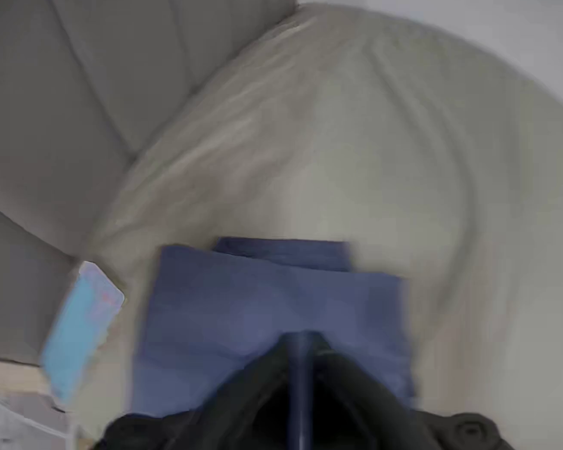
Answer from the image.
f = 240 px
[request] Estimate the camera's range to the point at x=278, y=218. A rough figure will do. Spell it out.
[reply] Ten inches
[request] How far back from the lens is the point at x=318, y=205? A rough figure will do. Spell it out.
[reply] Ten inches
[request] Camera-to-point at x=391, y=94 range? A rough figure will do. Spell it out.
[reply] Fourteen inches
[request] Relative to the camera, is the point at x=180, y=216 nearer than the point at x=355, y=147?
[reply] Yes
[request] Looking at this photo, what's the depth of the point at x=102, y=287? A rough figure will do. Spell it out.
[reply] Eight inches
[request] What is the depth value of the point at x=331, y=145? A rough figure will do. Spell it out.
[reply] Twelve inches
